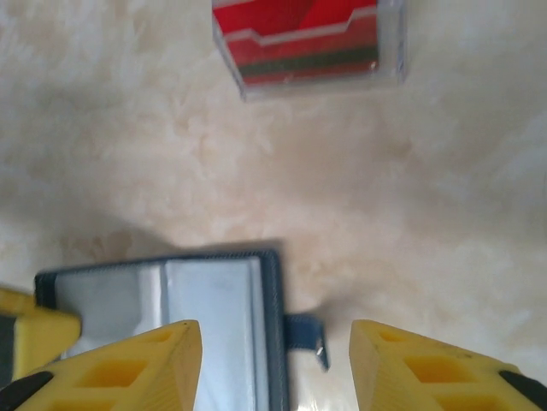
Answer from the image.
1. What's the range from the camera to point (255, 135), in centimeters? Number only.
22.8
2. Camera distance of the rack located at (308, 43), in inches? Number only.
7.3
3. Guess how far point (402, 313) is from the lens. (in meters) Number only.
0.187
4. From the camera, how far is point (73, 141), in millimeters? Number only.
287
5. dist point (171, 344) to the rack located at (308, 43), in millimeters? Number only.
171
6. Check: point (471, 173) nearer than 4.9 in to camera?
no
